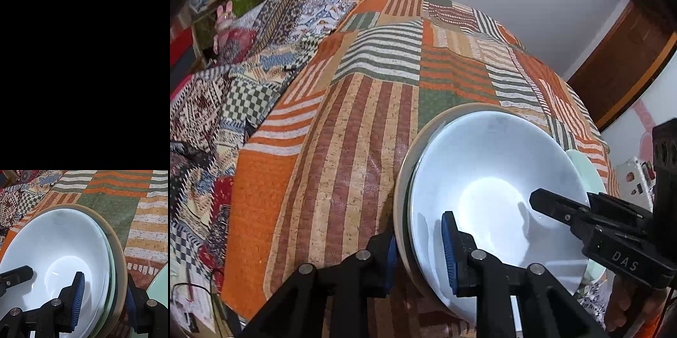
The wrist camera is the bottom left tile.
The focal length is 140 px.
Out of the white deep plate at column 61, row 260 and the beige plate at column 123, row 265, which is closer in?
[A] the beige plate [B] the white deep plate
A

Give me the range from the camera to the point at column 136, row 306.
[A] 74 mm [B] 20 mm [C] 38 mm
A

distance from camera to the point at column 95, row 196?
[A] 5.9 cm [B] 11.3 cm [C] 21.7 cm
C

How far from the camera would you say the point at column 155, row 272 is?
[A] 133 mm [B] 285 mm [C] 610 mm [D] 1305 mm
A

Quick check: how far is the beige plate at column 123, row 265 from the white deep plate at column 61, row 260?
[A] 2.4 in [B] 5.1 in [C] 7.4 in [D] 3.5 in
D

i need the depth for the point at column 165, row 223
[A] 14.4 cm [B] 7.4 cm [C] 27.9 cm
A

